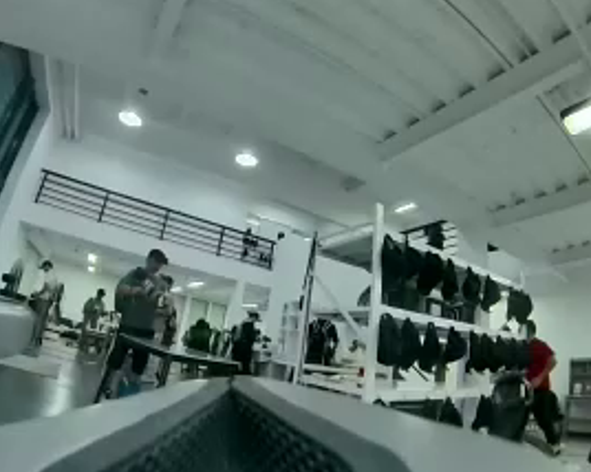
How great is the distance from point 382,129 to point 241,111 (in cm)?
120.6

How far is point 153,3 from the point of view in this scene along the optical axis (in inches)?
63.64

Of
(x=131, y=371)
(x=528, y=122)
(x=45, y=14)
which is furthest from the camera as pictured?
(x=131, y=371)

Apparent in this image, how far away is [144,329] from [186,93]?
7.535 ft

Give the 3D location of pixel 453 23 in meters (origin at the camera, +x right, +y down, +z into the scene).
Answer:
(0.958, -1.192, 1.673)

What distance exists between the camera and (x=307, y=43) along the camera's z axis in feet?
6.309

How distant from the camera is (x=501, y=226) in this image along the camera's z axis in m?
3.719

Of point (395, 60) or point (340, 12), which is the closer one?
point (340, 12)

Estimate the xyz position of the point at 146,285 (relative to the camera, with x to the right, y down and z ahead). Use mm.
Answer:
(-1446, 512, 3048)

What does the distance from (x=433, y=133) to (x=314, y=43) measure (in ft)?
3.626

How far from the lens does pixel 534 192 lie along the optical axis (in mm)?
3335

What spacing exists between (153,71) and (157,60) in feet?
0.285

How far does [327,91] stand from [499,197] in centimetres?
243.2

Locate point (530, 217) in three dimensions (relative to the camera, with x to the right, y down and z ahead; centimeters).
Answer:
(262.4, -16.6, 345.6)

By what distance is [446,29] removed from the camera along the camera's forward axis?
1.723 m

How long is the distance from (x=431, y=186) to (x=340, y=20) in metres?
2.079

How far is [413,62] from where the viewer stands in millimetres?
2003

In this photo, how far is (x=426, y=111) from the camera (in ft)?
7.977

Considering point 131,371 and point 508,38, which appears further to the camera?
point 131,371

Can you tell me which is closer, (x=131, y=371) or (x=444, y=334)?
(x=444, y=334)

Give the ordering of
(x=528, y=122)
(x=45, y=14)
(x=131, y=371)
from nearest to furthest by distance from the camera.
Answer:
(x=45, y=14), (x=528, y=122), (x=131, y=371)

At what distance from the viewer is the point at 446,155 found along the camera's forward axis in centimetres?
292.9

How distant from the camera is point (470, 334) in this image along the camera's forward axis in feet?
7.084
